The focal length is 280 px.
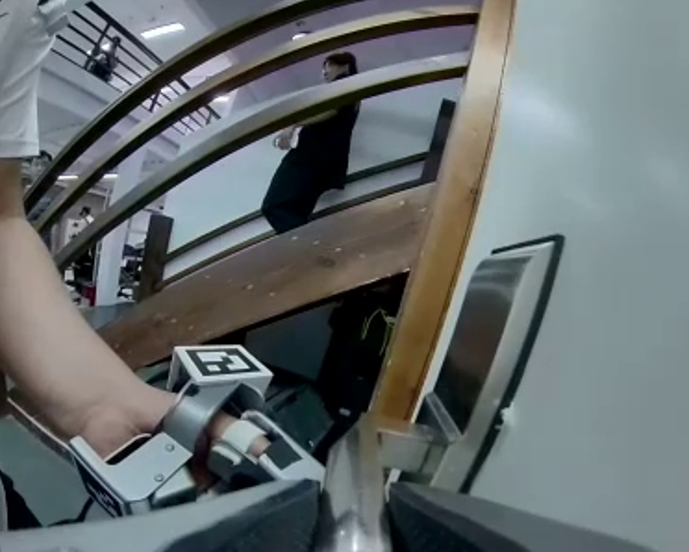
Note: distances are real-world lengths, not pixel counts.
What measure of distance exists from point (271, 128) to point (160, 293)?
0.559 m

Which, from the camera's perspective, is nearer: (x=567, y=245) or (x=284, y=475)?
(x=567, y=245)

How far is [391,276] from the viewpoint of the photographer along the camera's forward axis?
689mm

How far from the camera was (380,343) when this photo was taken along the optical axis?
1.076 meters

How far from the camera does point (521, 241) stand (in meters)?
0.139

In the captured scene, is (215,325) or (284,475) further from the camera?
(215,325)

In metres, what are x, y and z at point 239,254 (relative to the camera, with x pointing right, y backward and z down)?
(-0.278, -0.738, -0.063)

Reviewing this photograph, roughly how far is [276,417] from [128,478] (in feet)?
2.028

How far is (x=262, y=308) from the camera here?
0.724 meters

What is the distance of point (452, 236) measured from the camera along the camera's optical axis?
52.3 cm

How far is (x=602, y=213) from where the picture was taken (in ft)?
0.268

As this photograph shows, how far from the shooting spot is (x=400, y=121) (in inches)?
79.84

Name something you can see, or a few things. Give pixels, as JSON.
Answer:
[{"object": "person", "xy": [313, 150]}]

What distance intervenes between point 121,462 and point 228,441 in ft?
0.221

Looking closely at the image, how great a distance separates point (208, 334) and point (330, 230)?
447mm

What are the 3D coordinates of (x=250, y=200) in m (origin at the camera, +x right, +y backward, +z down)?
(-0.698, -2.105, -0.581)

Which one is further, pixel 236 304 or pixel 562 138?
pixel 236 304

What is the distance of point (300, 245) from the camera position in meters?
0.717
